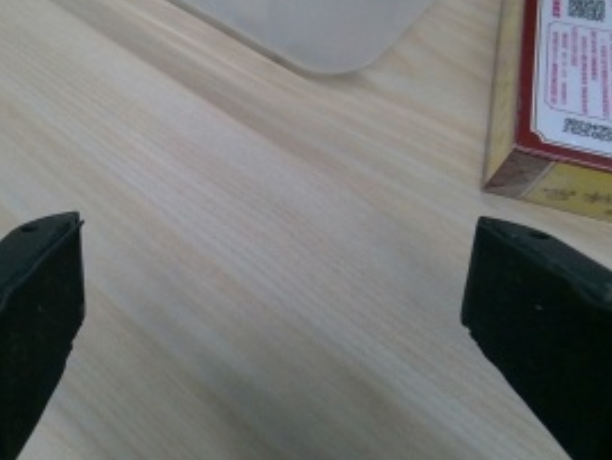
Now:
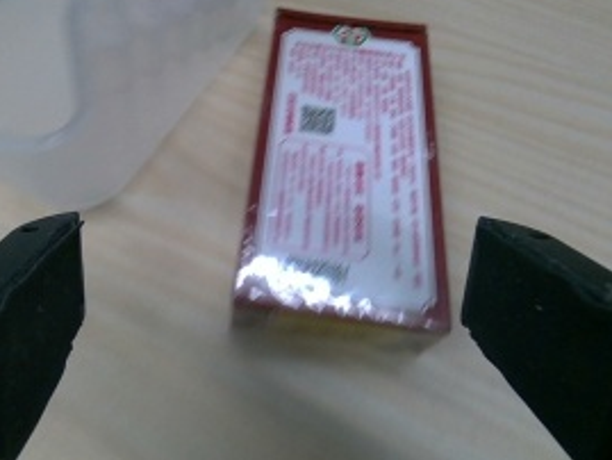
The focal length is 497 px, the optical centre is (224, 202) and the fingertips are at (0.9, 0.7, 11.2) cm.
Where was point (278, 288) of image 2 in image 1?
[561, 141]
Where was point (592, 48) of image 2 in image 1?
out of view
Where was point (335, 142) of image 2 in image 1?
[607, 28]
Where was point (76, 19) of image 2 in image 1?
out of view
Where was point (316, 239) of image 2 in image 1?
[595, 106]
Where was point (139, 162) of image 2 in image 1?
[389, 42]
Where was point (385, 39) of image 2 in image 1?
out of view
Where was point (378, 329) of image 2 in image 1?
out of view
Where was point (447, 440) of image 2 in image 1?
out of view
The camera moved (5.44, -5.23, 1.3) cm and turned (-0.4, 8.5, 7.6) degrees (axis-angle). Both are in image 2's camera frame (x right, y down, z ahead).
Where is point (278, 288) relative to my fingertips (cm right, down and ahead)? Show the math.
Match in image 1: (561, 141)
Lens distortion: small
Without the rotation = (561, 141) rotated by (0.4, -8.5, -7.6) degrees = (453, 107)
Shift in y = 107 − 288 = -181 px
Pixels from centre = 107 − 202 = -95 px
Depth = (focal length × move down − pixels from centre × move ahead) ÷ shift = (497 × (-5.23) − (-95) × 1.3) ÷ (-181) = (-2599.31 − (-123.5)) ÷ (-181) = -2475.81 ÷ (-181) = 13.7 cm
Right of the camera = (x − centre x) × depth ÷ focal length = (278 − 224) × 13.7 ÷ 497 = 1.5 cm
Down from the camera = (y − centre y) × depth ÷ focal length = (288 − 202) × 13.7 ÷ 497 = 2.4 cm
From the fingertips = (right, down, depth) − fingertips = (1.5, 2.4, 13.7) − (0.9, 0.7, 11.2) = (0.6, 1.7, 2.5) cm
Would the fingertips close on that exact spot? no
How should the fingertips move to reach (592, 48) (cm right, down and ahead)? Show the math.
Match in image 1: out of view, so can't triangulate
Estimated depth ≈ 21.9 cm
Right of the camera ≈ 16.4 cm
Down from the camera ≈ -6.8 cm
From the fingertips = (right, down, depth) − fingertips = (16.4, -6.8, 21.9) − (0.9, 0.7, 11.2) = (15.5, -7.5, 10.7) cm
Would the fingertips close on that exact spot? no
